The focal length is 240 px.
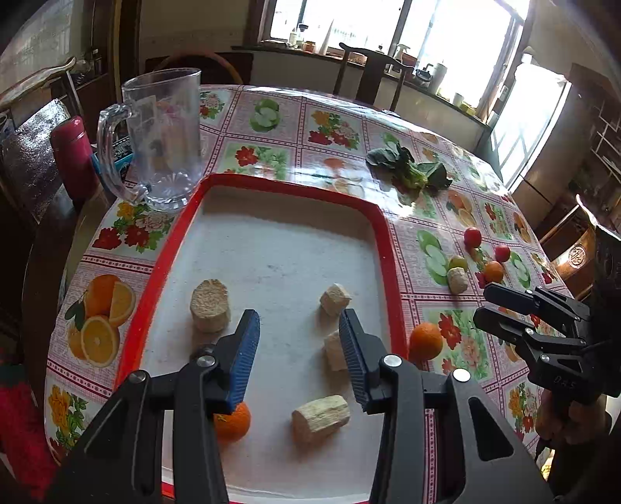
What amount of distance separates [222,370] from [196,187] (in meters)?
0.209

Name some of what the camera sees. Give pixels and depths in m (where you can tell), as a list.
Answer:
- red flask (73, 154)
- clear glass mug (159, 140)
- red-rimmed tray (170, 248): 0.187 m
- tangerine (425, 341): 0.175 m

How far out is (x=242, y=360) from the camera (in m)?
0.083

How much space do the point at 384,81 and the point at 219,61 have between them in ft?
3.425

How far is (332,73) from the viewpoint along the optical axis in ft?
3.740

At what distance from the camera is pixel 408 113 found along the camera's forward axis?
1.283 meters

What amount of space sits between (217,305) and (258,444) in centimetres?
10.8

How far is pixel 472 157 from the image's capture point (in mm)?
495

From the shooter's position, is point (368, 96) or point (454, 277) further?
point (368, 96)

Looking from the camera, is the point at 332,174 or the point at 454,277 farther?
the point at 332,174

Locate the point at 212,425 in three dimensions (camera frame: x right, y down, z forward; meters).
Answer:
(-0.025, 0.049, 0.052)

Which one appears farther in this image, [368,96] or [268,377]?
[368,96]

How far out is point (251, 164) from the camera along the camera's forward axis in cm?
31.7

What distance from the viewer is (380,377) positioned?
7.3cm

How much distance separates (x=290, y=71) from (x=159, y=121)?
56.41 inches

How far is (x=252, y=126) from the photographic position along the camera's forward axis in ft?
1.134

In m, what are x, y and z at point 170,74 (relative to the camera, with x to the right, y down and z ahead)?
(-0.134, -0.189, 0.170)

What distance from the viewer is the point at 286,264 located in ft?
0.746
